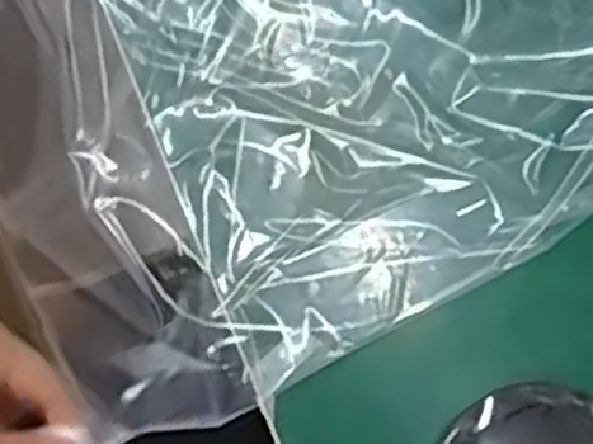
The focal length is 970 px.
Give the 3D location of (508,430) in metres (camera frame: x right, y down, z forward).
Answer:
(0.071, 0.070, 0.319)

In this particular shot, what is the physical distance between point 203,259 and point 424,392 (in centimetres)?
9.0

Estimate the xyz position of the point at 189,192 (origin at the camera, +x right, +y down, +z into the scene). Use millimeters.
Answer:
(-37, -11, 347)

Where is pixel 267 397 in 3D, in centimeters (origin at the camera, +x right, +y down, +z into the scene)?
(-0.9, 5.9, 32.9)

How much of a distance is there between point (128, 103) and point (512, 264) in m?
0.149

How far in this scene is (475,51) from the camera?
1.153ft

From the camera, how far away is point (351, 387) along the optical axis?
0.333m

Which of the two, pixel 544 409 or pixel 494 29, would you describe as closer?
pixel 544 409

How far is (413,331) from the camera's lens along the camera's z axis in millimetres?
334

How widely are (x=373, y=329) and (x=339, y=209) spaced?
0.044 meters

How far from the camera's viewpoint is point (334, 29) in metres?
0.352

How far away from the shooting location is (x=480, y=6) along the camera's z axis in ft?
1.159

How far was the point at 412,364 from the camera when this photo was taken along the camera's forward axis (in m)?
0.335

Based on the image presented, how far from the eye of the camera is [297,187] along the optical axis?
1.133 feet

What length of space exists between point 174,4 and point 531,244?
0.518 ft

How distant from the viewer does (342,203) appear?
342 mm

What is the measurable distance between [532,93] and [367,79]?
0.198 ft

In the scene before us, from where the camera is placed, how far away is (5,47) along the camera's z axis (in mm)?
408

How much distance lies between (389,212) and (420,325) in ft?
0.134

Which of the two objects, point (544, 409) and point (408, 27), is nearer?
point (544, 409)
